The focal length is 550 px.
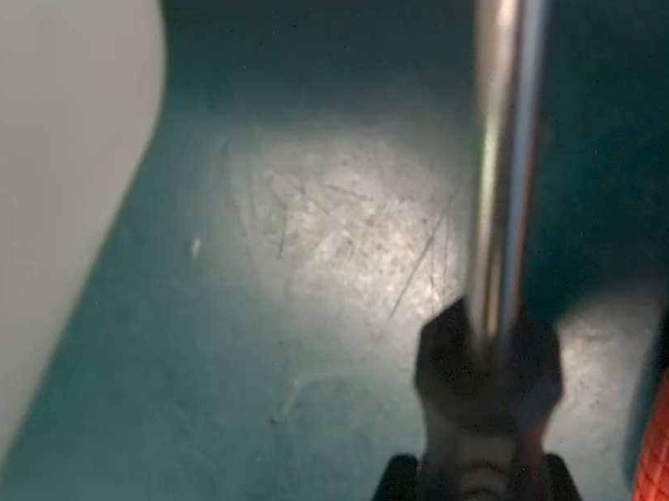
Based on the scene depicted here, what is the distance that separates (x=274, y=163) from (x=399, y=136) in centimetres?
2.7

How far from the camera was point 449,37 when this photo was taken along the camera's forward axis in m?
0.091

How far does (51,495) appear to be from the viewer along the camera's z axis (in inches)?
7.28

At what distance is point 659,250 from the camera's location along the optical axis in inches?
3.57

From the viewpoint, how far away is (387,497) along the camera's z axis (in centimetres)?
8.6

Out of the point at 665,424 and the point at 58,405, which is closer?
the point at 665,424

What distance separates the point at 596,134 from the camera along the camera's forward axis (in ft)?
0.287

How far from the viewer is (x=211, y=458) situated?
0.156 metres

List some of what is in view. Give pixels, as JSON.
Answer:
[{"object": "black-and-grey screwdriver", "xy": [486, 390]}]

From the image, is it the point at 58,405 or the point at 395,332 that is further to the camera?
the point at 58,405

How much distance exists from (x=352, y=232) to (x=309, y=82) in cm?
2.9

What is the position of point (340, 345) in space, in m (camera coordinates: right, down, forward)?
(0.003, 0.019, 0.127)

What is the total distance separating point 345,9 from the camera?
96 millimetres

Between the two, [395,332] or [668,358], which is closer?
[668,358]

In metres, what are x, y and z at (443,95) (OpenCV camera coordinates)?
(0.020, -0.026, 0.095)

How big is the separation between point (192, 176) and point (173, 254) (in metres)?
0.019

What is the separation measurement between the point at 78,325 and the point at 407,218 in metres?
0.091

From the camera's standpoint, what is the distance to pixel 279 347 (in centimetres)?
13.3
